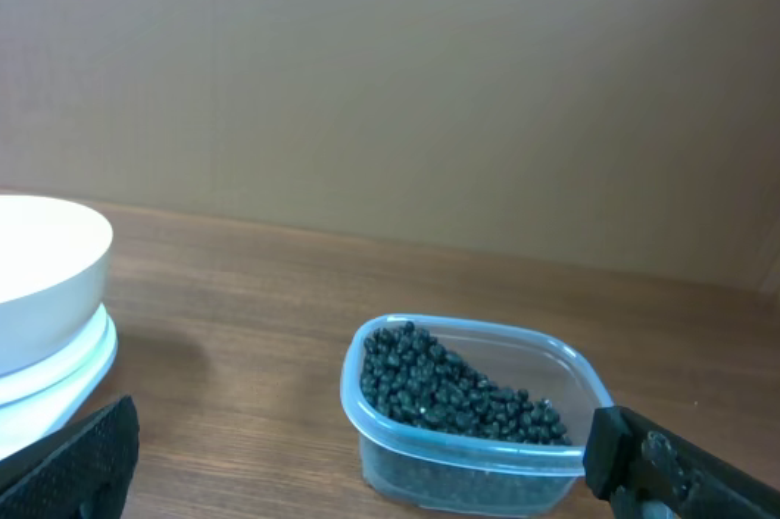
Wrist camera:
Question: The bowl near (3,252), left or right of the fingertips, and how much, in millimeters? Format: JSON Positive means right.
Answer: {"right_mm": -285}

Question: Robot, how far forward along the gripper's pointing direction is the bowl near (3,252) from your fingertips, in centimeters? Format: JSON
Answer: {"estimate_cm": 26}

